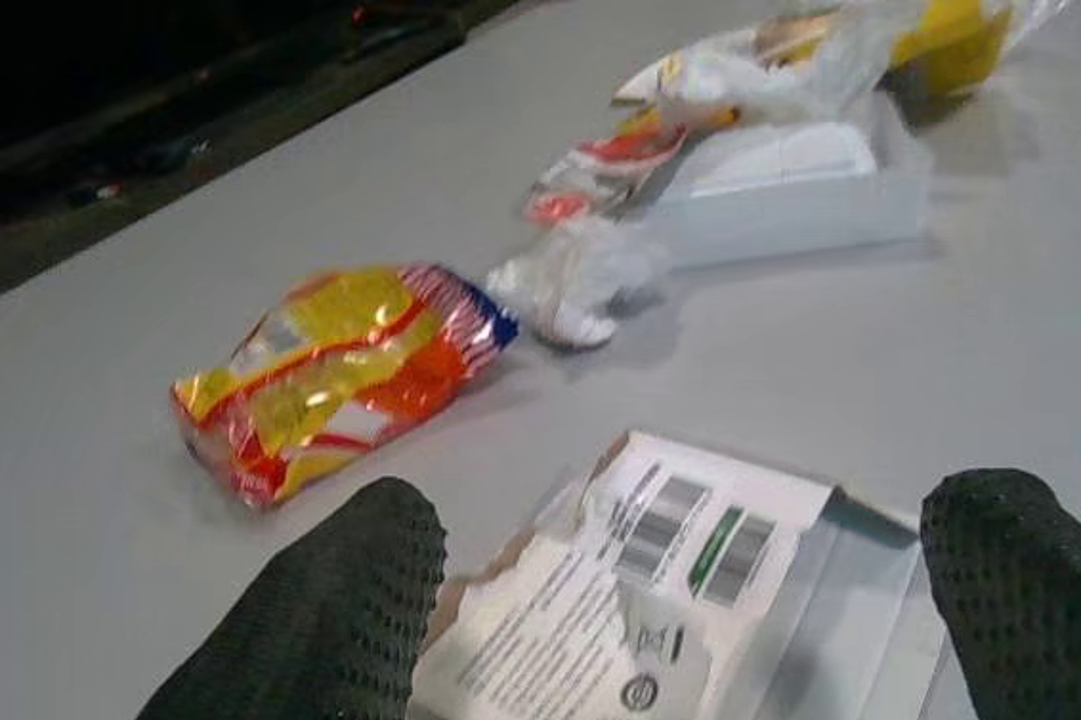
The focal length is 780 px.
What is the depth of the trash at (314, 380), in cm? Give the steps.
Real size ≈ 12.2 cm
Endpoints: (193, 453), (472, 286)
Size in pixels = √((472 − 193)² + (453 − 286)²) = 325 px
Distance from the camera = focal length × real size / size in pixels = 780 × 12.2 / 325 = 29.3 cm
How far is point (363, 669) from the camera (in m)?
0.08
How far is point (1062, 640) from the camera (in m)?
0.07
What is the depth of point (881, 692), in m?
0.17
